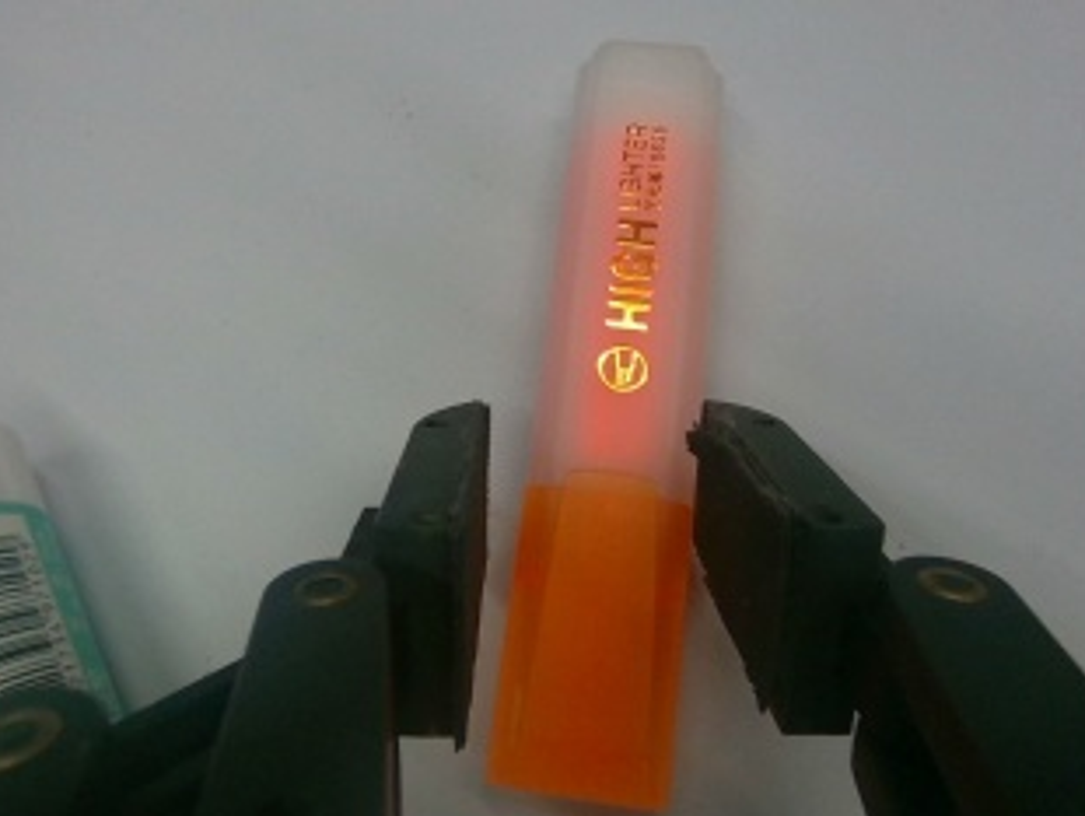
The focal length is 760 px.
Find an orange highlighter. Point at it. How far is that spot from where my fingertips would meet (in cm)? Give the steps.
Where the fingertips would meet: at (586, 463), depth ≈ 11.2 cm
Orange highlighter: at (593, 646), depth ≈ 9.4 cm
Forward = object depth − fingertip depth = 9.4 − 11.2 = -1.8 cm
Right of the fingertips ≈ -0.1 cm
Down from the fingertips ≈ 2.2 cm
Straight-line distance = √(forward² + right² + down²) = √((-1.8)² + (-0.1)² + 2.2²) = 2.8 cm
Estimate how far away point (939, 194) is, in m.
0.13
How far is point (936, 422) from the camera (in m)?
0.12
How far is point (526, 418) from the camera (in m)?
0.12
